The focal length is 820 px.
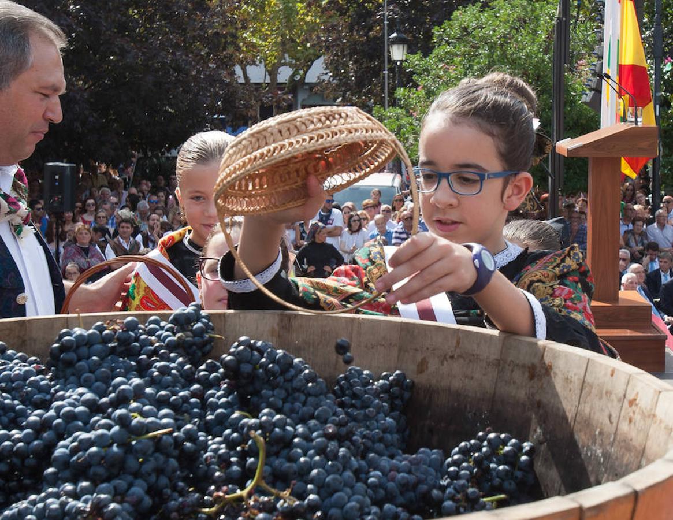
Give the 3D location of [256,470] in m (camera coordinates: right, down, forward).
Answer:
(-0.12, 0.31, 1.21)

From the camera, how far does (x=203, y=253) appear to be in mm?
2795

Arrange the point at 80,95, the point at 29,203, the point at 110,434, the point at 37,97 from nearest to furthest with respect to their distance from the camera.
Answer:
the point at 110,434
the point at 37,97
the point at 29,203
the point at 80,95

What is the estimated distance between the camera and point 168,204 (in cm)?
1535

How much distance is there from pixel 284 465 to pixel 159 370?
36cm

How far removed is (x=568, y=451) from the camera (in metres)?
1.47

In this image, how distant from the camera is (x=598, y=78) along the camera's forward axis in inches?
369

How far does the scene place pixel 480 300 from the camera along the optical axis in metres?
1.65

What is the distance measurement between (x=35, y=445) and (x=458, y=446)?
0.71 meters

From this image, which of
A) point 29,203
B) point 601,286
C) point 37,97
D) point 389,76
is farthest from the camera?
point 389,76

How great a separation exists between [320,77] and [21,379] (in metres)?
30.8

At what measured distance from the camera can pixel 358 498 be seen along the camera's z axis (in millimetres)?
1150

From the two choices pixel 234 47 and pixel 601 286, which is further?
pixel 234 47

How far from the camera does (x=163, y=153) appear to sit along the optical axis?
19312mm

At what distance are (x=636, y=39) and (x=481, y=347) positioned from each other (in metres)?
7.24

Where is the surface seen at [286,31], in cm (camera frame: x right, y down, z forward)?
(-197, -906, 3247)

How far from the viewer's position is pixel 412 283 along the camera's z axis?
1511mm

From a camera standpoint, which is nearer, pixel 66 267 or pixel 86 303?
pixel 86 303

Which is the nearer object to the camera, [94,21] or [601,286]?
[601,286]

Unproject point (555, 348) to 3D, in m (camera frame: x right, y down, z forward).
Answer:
(0.41, 0.16, 1.52)

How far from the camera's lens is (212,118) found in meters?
18.8

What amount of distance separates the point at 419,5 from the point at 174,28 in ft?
31.2

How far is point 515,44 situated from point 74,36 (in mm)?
8143
